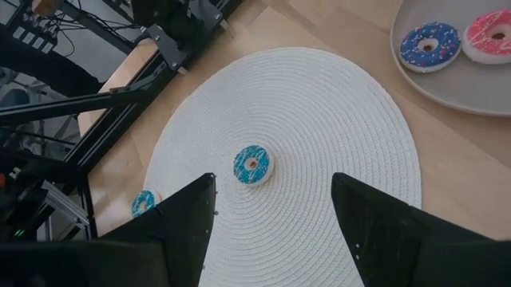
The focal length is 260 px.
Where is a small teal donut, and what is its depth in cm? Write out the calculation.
Location: (252, 170)
Opposite edges: (238, 179), (268, 152)
Apparent size = sqrt((268 - 238)^2 + (179 - 152)^2) = 40 px
Actual size ≈ 4.7 cm
Distance from the camera = focal length * actual size / apparent size = 260 * 4.7 / 40 = 30.6 cm
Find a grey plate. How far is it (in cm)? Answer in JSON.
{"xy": [469, 87], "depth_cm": 22.6}
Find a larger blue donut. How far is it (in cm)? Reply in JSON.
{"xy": [421, 58], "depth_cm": 24.3}
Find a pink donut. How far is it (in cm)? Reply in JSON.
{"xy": [487, 35], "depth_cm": 21.7}
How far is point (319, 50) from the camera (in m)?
0.324
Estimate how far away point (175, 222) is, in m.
0.064
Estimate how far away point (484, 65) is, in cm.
22.5
